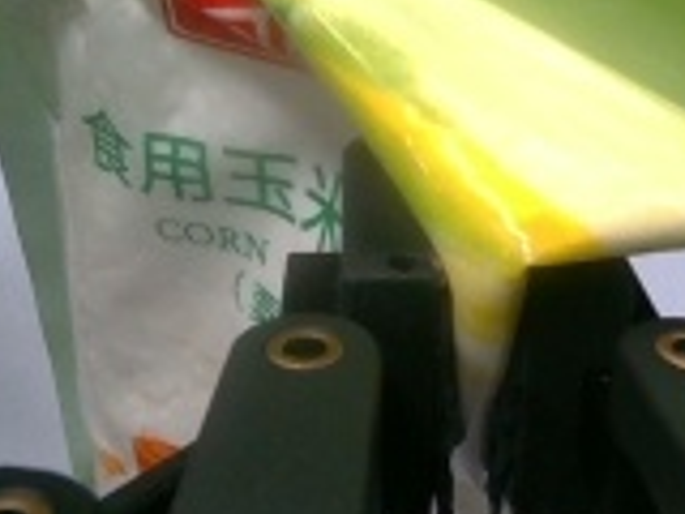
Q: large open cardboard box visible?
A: no
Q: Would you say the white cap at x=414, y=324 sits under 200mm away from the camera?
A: white cap not visible
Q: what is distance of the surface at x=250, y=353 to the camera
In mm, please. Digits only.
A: 71
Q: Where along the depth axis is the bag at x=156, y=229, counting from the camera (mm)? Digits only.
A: 137
